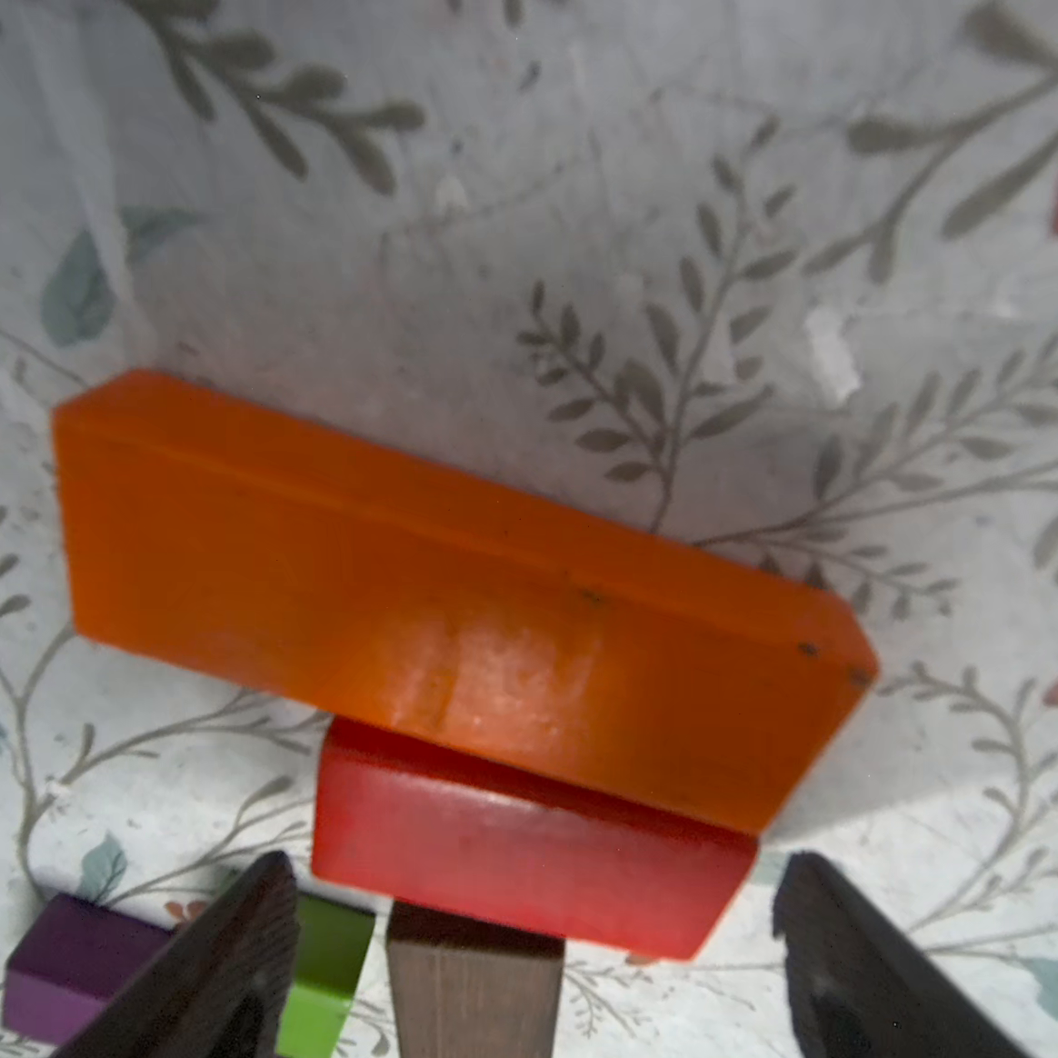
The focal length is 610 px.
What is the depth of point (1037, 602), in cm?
7.7
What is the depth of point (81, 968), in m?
0.121
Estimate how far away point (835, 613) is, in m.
0.073
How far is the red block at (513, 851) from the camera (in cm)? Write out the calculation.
Actual size ≈ 6.0 cm
Edge pixels: (315, 795), (724, 912)
Size in the image = √((724 − 315)² + (912 − 795)²) = 425 px
Depth = focal length × actual size ÷ size in the image = 610 × 6.0 ÷ 425 = 8.6 cm
